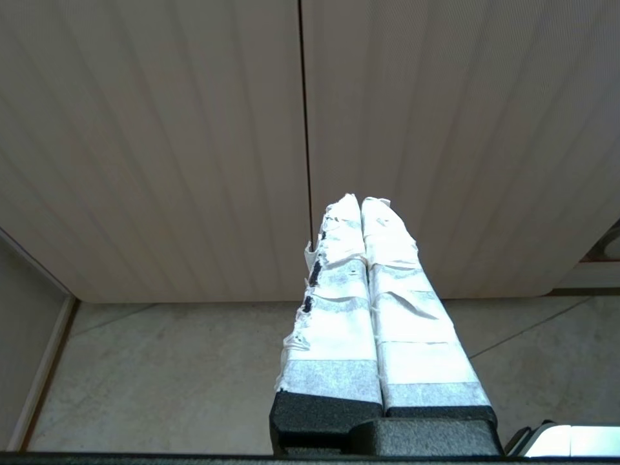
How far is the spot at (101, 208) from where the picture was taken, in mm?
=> Approximately 547 mm.
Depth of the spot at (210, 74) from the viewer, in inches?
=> Approximately 15.2 in.
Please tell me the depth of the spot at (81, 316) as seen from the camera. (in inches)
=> Approximately 32.3 in.
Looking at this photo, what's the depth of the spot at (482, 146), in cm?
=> Approximately 45.5 cm.
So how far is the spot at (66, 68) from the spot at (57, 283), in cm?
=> Approximately 47.7 cm.
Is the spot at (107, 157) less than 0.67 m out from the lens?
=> Yep.
